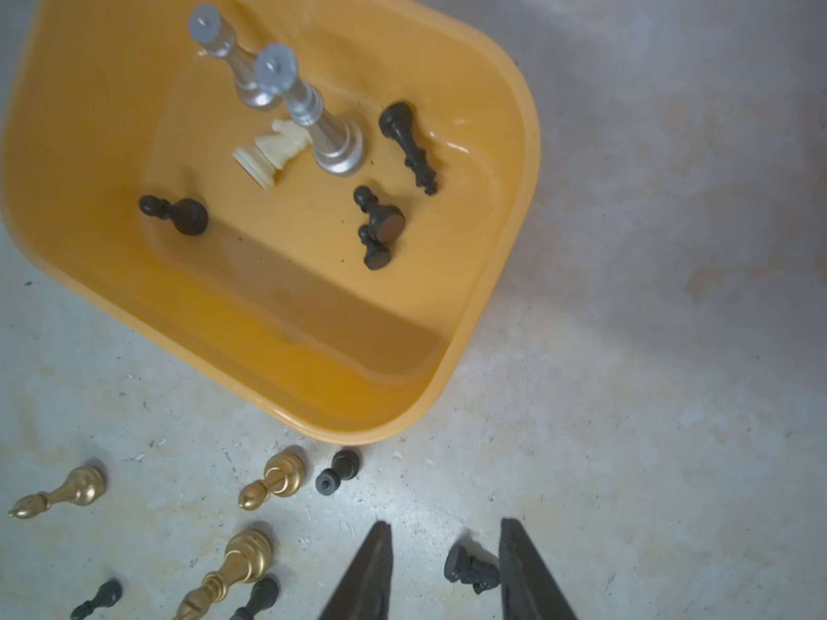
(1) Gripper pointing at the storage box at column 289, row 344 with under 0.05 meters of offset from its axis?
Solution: No
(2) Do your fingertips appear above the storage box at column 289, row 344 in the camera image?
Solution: No
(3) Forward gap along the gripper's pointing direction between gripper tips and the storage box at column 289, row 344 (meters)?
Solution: 0.114
